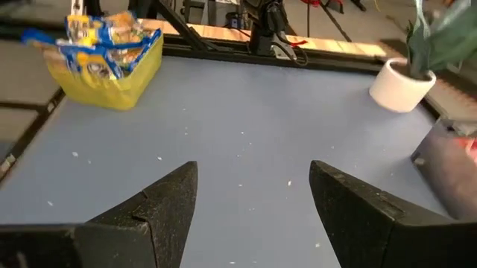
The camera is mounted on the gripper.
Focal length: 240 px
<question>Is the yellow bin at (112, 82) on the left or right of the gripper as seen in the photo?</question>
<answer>Left, I think.</answer>
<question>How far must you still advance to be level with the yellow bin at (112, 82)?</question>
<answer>10.2 inches ahead.</answer>
